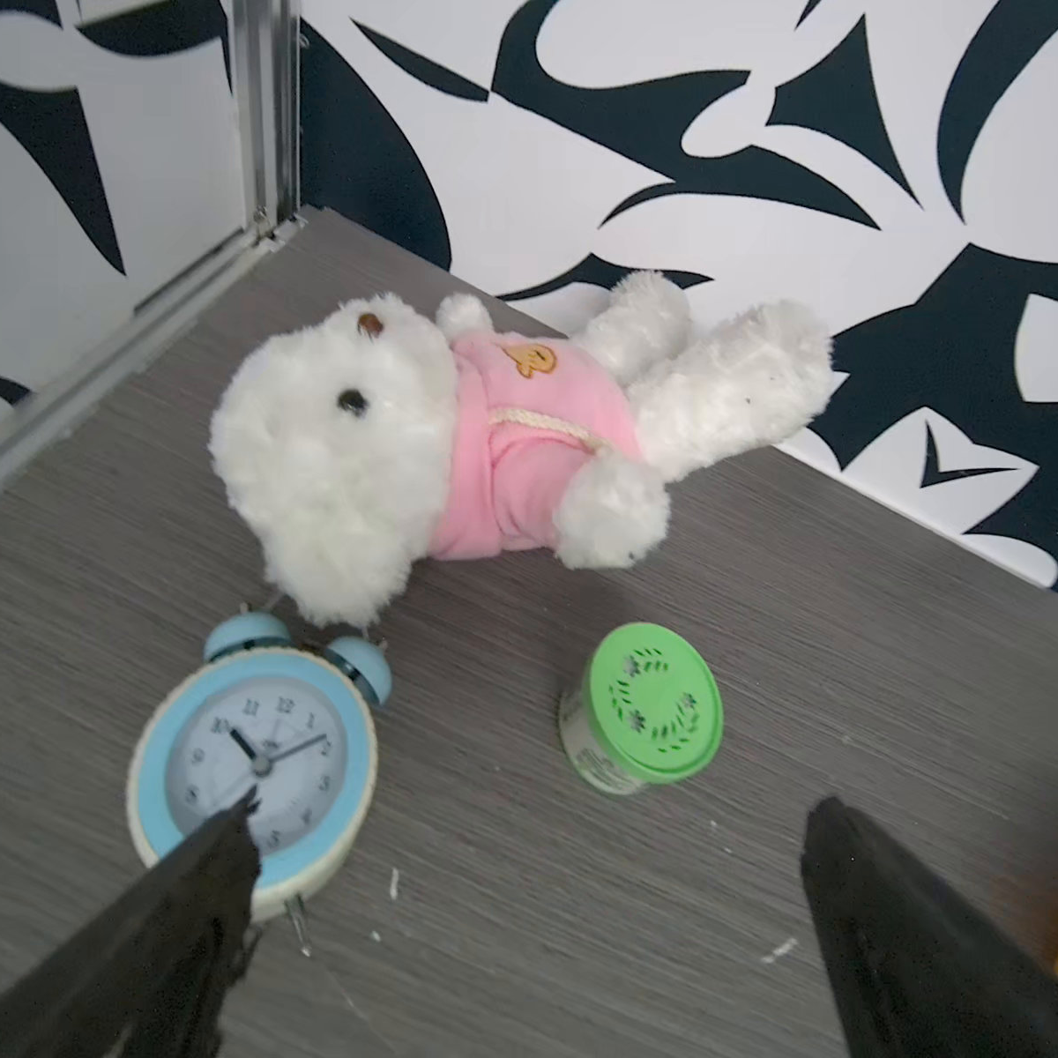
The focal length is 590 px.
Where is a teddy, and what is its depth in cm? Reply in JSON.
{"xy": [397, 439], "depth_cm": 25.1}
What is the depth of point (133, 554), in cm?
29.6
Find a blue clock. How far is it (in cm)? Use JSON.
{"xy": [257, 761], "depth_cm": 20.3}
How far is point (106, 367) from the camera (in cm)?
36.9
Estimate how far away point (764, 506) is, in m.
0.458
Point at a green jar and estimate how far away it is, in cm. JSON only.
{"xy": [648, 724], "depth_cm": 27.1}
